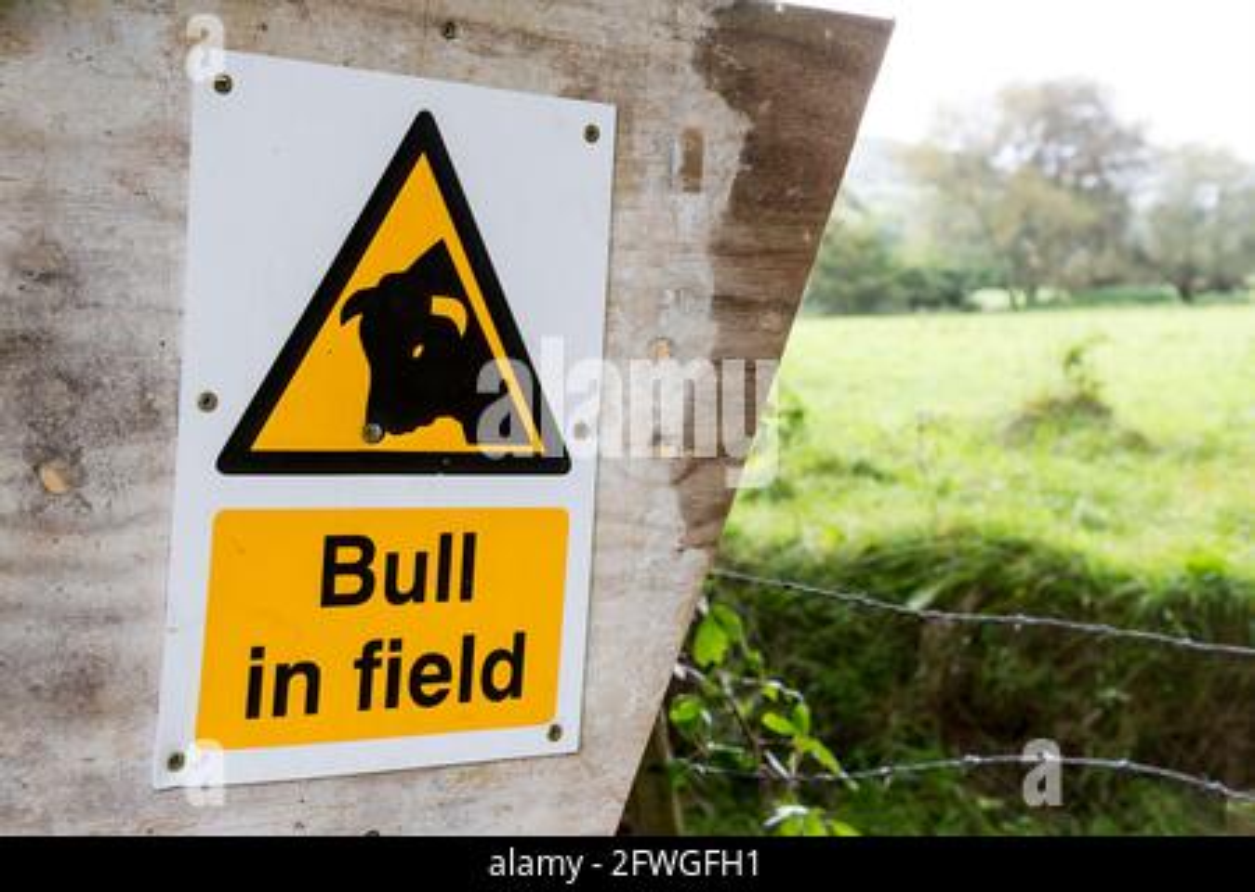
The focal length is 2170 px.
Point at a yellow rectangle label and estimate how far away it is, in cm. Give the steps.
Pixel: (380, 623)
Edges: (204, 645), (561, 600)
Size in pixels = √((561 − 204)² + (645 − 600)²) = 360 px
Physical size ≈ 15.5 cm
Distance from the camera = focal length × physical size / size in pixels = 2170 × 15.5 / 360 = 93.4 cm
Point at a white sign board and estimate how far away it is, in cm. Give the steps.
Pixel: (383, 427)
Edges: (355, 767), (411, 82)
Size in pixels = √((411 − 355)² + (767 − 82)²) = 687 px
Physical size ≈ 29.4 cm
Distance from the camera = focal length × physical size / size in pixels = 2170 × 29.4 / 687 = 92.9 cm
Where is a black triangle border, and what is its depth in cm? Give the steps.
Pixel: (324, 308)
Edges: (350, 472), (433, 118)
Size in pixels = √((433 − 350)² + (472 − 118)²) = 364 px
Physical size ≈ 15.3 cm
Distance from the camera = focal length × physical size / size in pixels = 2170 × 15.3 / 364 = 91.2 cm
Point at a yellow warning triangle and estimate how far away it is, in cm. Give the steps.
Pixel: (402, 349)
Edges: (363, 472), (433, 118)
Size in pixels = √((433 − 363)² + (472 − 118)²) = 361 px
Physical size ≈ 15.4 cm
Distance from the camera = focal length × physical size / size in pixels = 2170 × 15.4 / 361 = 92.6 cm
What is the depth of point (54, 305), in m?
0.868
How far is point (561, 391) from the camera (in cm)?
96.5
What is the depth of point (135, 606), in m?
0.891
